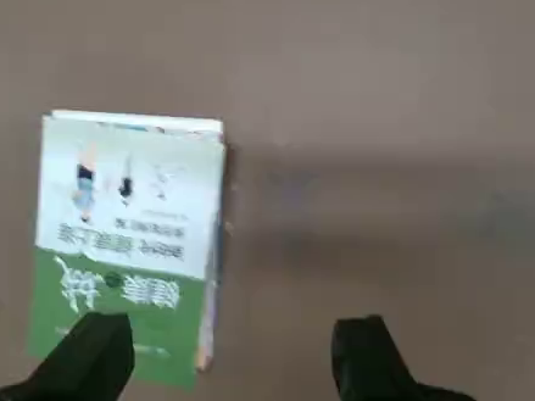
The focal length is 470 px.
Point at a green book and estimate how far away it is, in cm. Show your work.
Location: (131, 183)
Edge pixels: (36, 242), (218, 254)
Span in the image = √((218 - 36)² + (254 - 242)²) = 182 px
True span ≈ 17.6 cm
Distance = focal length · true span / span in the image = 470 · 17.6 / 182 = 45.5 cm
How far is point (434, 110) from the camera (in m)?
0.426
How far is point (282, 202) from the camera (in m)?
0.457
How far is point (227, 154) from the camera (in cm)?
46.0
